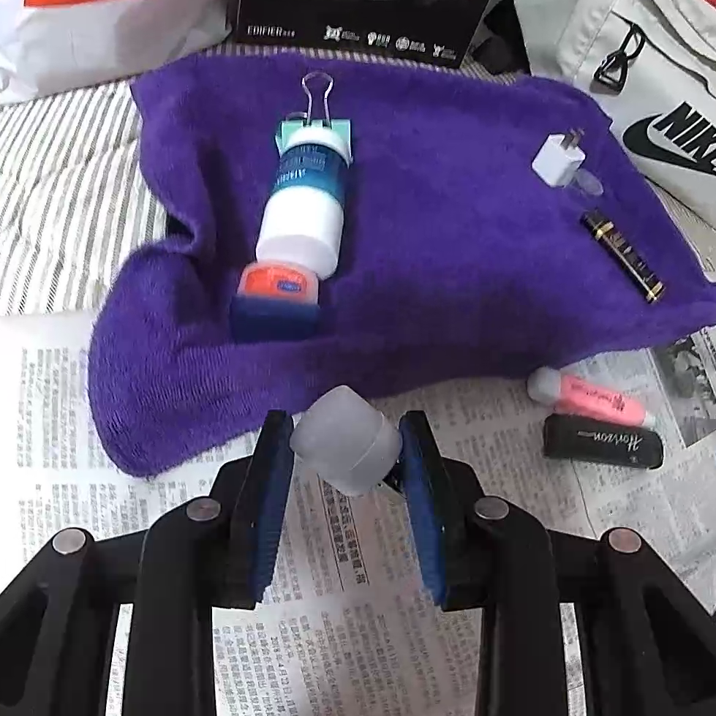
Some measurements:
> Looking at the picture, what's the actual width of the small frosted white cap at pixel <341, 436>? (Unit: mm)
27mm.
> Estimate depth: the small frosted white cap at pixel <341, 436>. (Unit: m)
0.109m.
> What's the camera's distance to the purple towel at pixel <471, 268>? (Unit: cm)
23.6cm.
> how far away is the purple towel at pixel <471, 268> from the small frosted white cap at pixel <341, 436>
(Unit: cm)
15.4cm.
